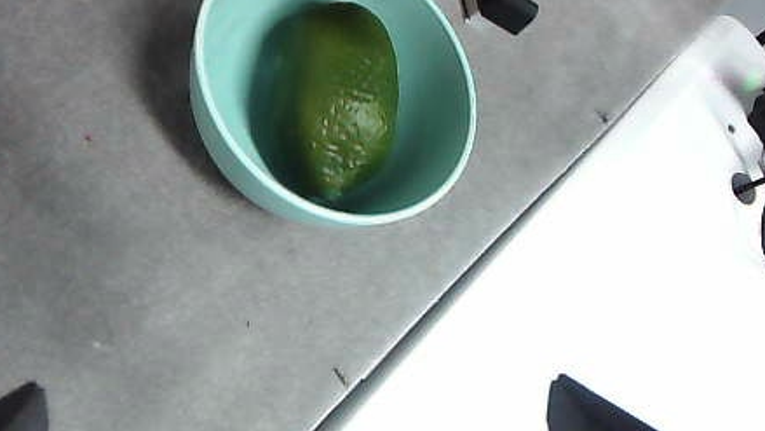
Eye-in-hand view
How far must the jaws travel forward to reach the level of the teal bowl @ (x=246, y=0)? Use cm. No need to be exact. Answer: 22
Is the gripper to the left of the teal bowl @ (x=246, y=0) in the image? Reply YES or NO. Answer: NO.
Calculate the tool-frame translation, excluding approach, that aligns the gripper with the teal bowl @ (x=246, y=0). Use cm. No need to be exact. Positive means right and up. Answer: (-2, 4)
